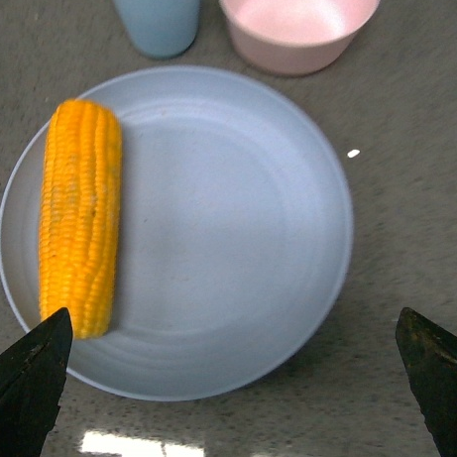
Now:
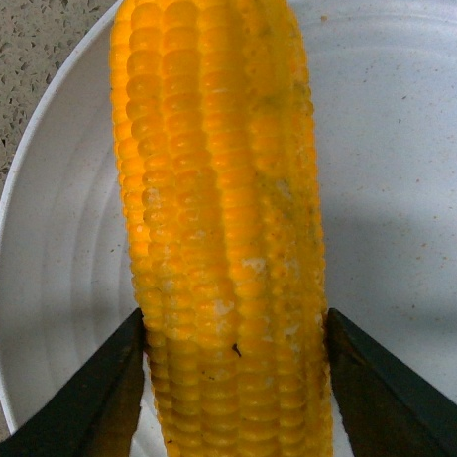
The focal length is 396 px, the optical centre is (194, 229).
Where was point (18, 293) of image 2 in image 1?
[14, 201]
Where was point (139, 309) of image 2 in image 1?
on the gripper
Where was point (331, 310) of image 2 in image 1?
on the gripper
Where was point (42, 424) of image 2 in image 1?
on the gripper
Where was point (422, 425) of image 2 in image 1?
on the gripper
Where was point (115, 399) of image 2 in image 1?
on the gripper
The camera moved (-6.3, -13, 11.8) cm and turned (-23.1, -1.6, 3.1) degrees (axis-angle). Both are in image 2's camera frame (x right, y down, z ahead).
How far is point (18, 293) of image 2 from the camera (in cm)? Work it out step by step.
In image 1: (14, 201)
Lens distortion: small
Corrected for the turn = (14, 201) rotated by (23.1, 1.6, -3.1) degrees = (2, 39)
Shift in y = 39 - 293 = -254 px
Pixels from centre = 39 - 229 = -190 px
Depth = (focal length * move down - pixels from centre * move ahead) / shift = (396 * (-13) - (-190) * 11.8) / (-254) = (-5148 - (-2242)) / (-254) = -2906 / (-254) = 11.4 cm
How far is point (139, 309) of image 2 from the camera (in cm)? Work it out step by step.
In image 1: it moves with the camera, so can't triangulate
Depth by eye ≈ 9.6 cm
